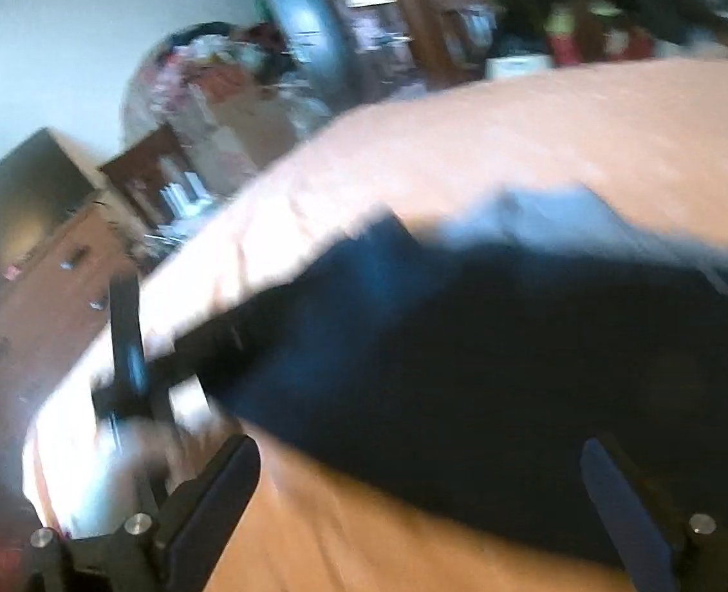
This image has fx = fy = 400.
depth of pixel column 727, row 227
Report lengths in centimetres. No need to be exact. 27
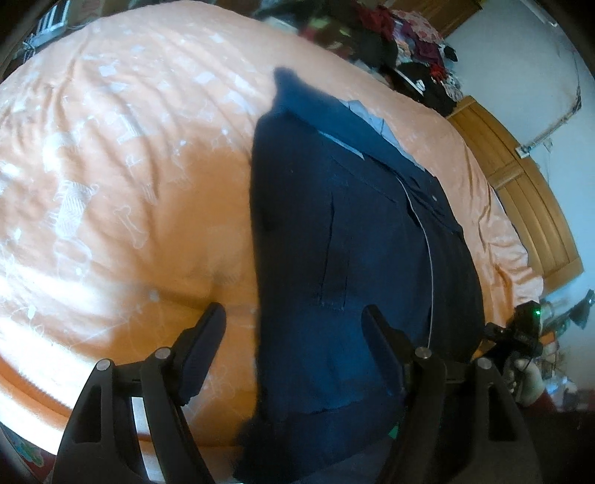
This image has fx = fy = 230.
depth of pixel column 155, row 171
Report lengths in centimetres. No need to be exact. 13
